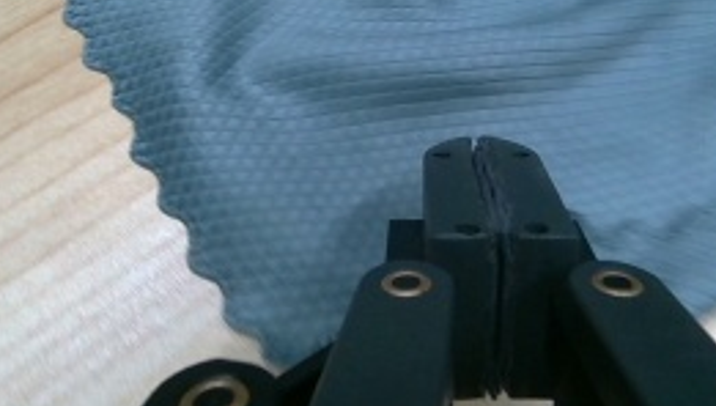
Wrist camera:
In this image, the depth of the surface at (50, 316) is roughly 117 millimetres.
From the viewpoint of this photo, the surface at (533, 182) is 87 millimetres away.
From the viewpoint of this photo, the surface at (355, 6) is 140 millimetres away.
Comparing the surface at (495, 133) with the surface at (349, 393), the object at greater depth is the surface at (495, 133).
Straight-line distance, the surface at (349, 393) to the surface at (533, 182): 45 millimetres.
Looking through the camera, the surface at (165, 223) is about 122 millimetres away.
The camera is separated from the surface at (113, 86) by 135 millimetres.
